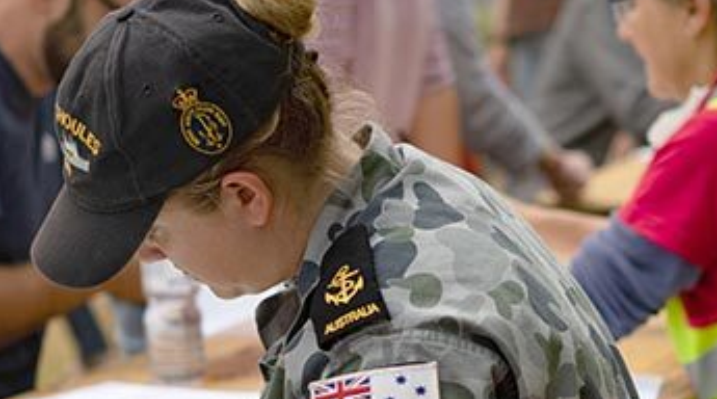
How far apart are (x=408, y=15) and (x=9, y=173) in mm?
1616

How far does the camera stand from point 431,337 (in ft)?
10.1

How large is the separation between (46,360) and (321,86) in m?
9.26

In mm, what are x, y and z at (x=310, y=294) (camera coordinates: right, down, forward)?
(-40, 79, 3263)

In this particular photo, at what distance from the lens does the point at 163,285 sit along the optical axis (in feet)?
18.5

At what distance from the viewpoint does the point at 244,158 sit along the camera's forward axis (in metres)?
3.31

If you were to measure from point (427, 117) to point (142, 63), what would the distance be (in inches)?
181

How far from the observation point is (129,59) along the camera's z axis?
3269 millimetres

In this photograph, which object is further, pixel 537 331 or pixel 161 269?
pixel 161 269

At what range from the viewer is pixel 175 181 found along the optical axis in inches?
129

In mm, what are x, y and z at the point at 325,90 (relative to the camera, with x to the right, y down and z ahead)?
(-29, -96, 3414)

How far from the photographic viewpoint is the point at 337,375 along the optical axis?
3.13 m

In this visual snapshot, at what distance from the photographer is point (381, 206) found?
332 cm

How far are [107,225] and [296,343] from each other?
220 millimetres

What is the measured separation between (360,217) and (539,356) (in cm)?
25

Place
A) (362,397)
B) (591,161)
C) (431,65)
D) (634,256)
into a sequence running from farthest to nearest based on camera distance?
1. (591,161)
2. (431,65)
3. (634,256)
4. (362,397)

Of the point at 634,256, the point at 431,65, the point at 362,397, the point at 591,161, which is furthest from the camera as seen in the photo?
the point at 591,161

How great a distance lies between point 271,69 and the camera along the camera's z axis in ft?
10.7

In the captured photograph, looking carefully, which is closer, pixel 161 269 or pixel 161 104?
pixel 161 104

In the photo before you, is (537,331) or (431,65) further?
(431,65)

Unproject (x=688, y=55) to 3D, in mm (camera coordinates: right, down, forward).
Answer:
(468, -205, 5485)

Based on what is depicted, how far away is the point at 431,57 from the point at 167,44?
182 inches

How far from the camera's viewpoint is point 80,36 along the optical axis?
19.1 feet
